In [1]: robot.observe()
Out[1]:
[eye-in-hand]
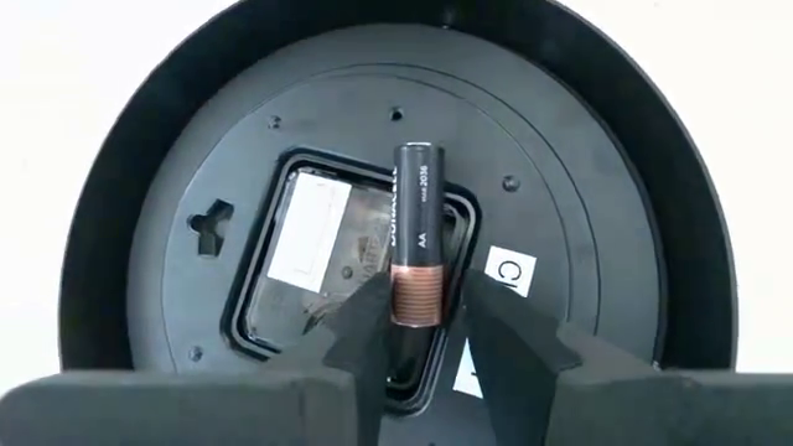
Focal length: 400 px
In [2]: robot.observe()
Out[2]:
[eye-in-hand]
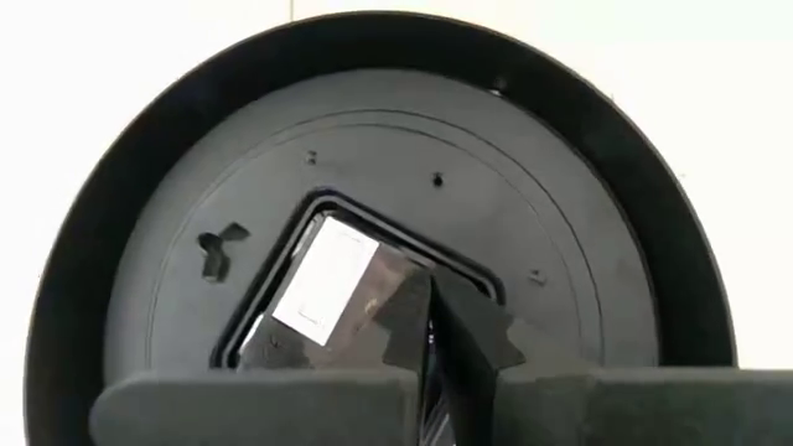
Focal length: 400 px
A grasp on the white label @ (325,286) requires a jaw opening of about 2.0cm.
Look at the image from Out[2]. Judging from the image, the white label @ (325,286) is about 3.6cm long.
